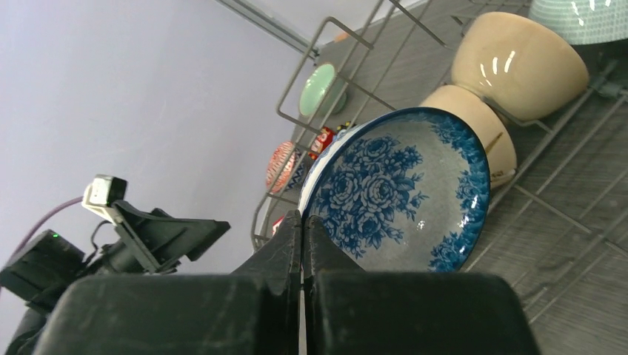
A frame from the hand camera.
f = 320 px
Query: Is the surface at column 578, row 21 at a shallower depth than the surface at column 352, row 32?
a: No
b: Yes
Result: b
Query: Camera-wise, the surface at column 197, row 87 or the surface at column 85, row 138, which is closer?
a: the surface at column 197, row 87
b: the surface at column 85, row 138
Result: b
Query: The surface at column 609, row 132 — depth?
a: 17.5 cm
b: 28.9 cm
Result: b
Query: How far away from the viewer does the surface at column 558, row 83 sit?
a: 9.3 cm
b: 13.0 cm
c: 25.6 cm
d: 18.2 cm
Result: c
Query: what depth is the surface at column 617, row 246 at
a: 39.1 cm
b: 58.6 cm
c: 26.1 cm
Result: c
